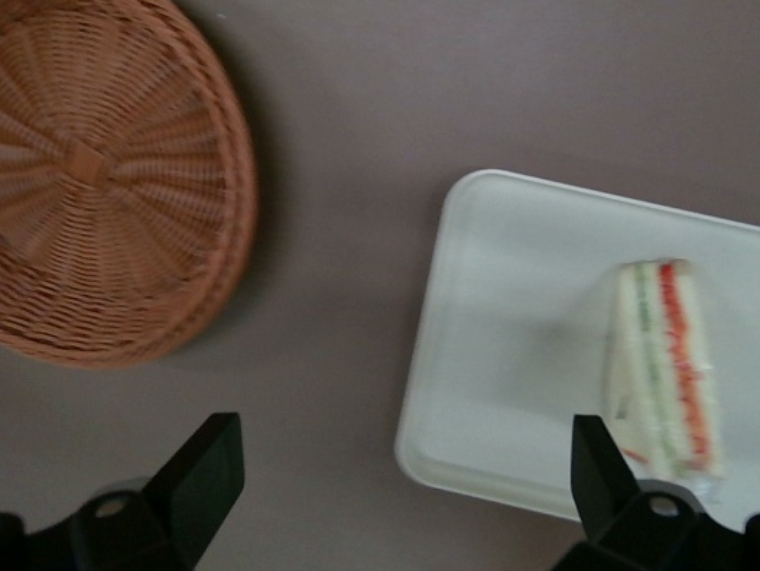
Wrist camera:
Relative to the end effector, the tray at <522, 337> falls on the right.
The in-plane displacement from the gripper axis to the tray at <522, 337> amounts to 6.6 centimeters right and 6.5 centimeters down.
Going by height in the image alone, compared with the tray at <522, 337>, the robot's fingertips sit lower.
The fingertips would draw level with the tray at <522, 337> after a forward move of 25.9 centimeters.
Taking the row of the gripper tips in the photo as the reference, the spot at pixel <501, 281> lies above it.
